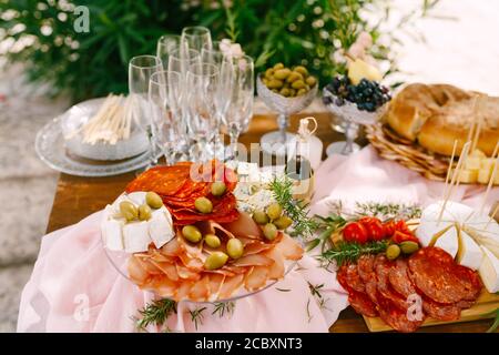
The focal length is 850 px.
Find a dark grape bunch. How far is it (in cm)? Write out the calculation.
Position in the image: (357, 93)
Endpoints: (326, 89), (390, 98)
Size in the image = sqrt((390 - 326)^2 + (98 - 89)^2) = 65 px
Actual size: about 11.8 cm
Distance from the camera = focal length * actual size / size in the image = 850 * 11.8 / 65 = 154.3 cm
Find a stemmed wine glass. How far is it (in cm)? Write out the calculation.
Position in the image: (142, 95)
Endpoints: (140, 56), (148, 168)
Size in the image = sqrt((148 - 140)^2 + (168 - 56)^2) = 112 px
Actual size: about 19.6 cm
Distance from the camera = focal length * actual size / size in the image = 850 * 19.6 / 112 = 148.8 cm
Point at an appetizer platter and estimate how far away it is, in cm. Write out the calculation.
Position in the image: (201, 232)
Endpoints: (101, 225), (301, 245)
Size in the image = sqrt((301 - 101)^2 + (245 - 225)^2) = 201 px
Actual size: about 28.9 cm
Distance from the camera = focal length * actual size / size in the image = 850 * 28.9 / 201 = 122.2 cm
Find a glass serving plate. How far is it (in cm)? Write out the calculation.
Position in the image: (238, 294)
Endpoints: (108, 259), (283, 279)
Size in the image = sqrt((283 - 108)^2 + (279 - 259)^2) = 176 px
Actual size: about 25.5 cm
Distance from the camera = focal length * actual size / size in the image = 850 * 25.5 / 176 = 123.2 cm
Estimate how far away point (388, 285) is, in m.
1.262
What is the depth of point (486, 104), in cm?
161.5
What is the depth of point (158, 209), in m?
1.251
